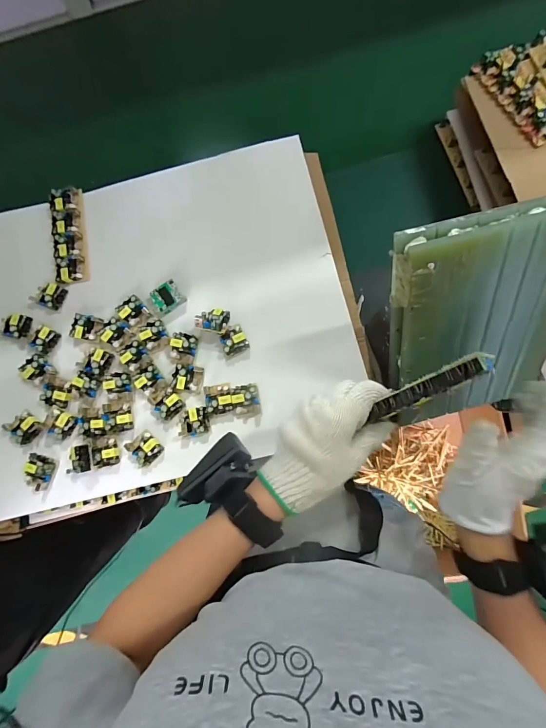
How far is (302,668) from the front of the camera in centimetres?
19.8

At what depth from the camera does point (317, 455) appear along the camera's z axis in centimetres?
30.2

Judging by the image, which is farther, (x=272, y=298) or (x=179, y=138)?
(x=179, y=138)

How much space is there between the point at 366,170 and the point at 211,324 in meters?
0.361

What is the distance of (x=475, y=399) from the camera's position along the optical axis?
457 mm

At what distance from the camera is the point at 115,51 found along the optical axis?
0.589 meters

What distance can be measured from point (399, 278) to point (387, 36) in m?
0.648

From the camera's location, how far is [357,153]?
0.770m

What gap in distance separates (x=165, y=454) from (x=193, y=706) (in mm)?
297

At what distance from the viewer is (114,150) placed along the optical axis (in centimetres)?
64.5

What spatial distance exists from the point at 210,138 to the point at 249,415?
0.598 m

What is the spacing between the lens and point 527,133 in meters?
0.439

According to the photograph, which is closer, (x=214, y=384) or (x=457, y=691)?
(x=457, y=691)

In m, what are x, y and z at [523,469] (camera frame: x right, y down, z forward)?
(0.193, 0.081, 0.274)

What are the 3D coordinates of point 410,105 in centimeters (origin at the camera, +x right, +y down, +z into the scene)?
(27.6, -52.0, 71.6)

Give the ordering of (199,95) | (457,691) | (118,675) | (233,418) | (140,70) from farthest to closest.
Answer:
(199,95) → (140,70) → (233,418) → (118,675) → (457,691)

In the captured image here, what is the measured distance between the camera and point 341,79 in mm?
722

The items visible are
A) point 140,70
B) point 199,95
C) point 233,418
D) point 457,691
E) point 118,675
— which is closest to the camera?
point 457,691

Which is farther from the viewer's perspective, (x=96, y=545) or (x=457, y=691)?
(x=96, y=545)

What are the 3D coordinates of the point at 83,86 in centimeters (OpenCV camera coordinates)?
(-30.8, -45.1, 57.8)

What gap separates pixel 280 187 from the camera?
49.8 centimetres

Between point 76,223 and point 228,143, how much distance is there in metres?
0.401

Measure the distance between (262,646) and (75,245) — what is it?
1.668ft
